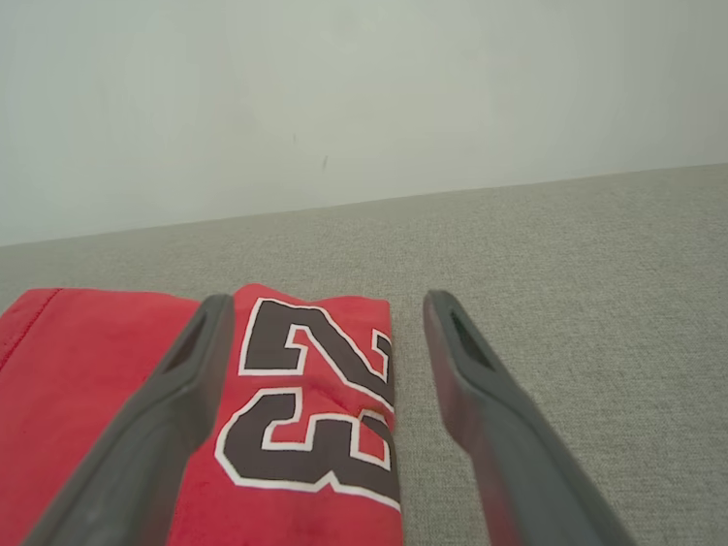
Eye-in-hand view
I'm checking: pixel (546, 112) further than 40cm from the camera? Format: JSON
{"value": true}
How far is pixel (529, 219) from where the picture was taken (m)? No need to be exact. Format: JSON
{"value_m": 0.37}
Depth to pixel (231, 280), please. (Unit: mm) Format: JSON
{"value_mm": 347}
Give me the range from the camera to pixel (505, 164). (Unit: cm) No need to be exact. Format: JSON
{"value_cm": 61}
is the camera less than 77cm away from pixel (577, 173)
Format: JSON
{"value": true}
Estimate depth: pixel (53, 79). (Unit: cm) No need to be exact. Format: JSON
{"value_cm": 61}
